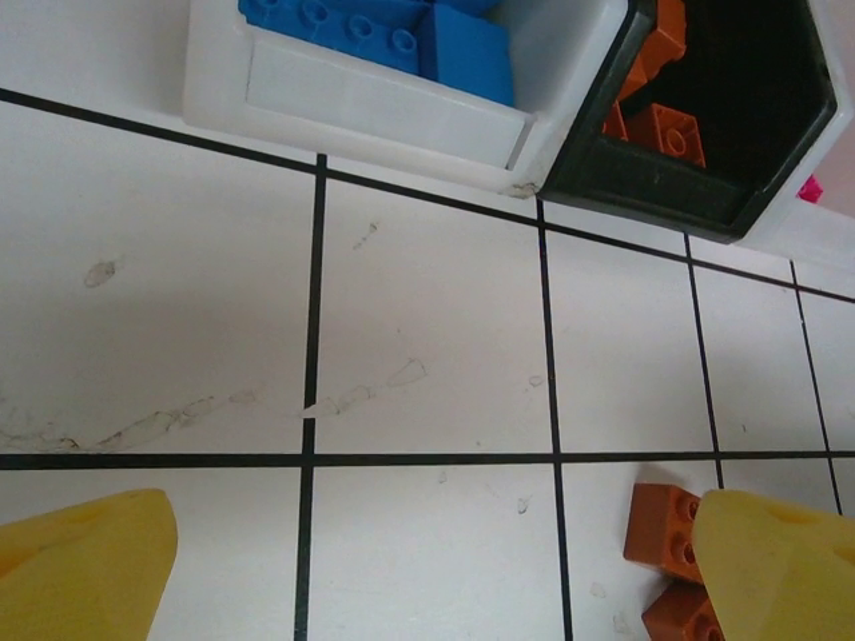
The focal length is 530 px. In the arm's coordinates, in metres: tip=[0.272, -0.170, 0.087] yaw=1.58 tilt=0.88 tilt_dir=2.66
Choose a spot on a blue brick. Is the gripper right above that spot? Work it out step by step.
Blue brick: pixel (464, 54)
Spot straight below the gripper: (303, 499)
Error right in the image ~ 0.036 m
Error up in the image ~ 0.152 m
Image right, in the arm's axes = (cos(yaw), sin(yaw)) = (cos(1.58), sin(1.58)) = (-0.009, 1.000)
Image up, in the arm's axes = (-sin(yaw), cos(yaw)) = (-1.000, -0.009)
Move = error right * image right + error up * image up = 0.036 * (-0.009, 1.000) + 0.152 * (-1.000, -0.009) = (-0.152, 0.035) m
New position = tip + move = (0.272, -0.170) + (-0.152, 0.035) = (0.120, -0.135) m
Length of the move = sqrt((-0.152)**2 + 0.035**2) = 0.156 m
Lined up (within 0.02 m)? 0.156 >= 0.02, so no
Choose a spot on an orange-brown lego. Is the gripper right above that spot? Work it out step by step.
Orange-brown lego: pixel (663, 510)
Spot straight below the gripper: (303, 499)
Error right in the image ~ 0.137 m
Error up in the image ~ -0.006 m
Image right, in the arm's axes = (cos(yaw), sin(yaw)) = (cos(1.58), sin(1.58)) = (-0.009, 1.000)
Image up, in the arm's axes = (-sin(yaw), cos(yaw)) = (-1.000, -0.009)
Move = error right * image right + error up * image up = 0.137 * (-0.009, 1.000) + (-0.006) * (-1.000, -0.009) = (0.005, 0.137) m
New position = tip + move = (0.272, -0.170) + (0.005, 0.137) = (0.277, -0.033) m
Length of the move = sqrt(0.005**2 + 0.137**2) = 0.137 m
Lined up (within 0.02 m)? 0.137 >= 0.02, so no
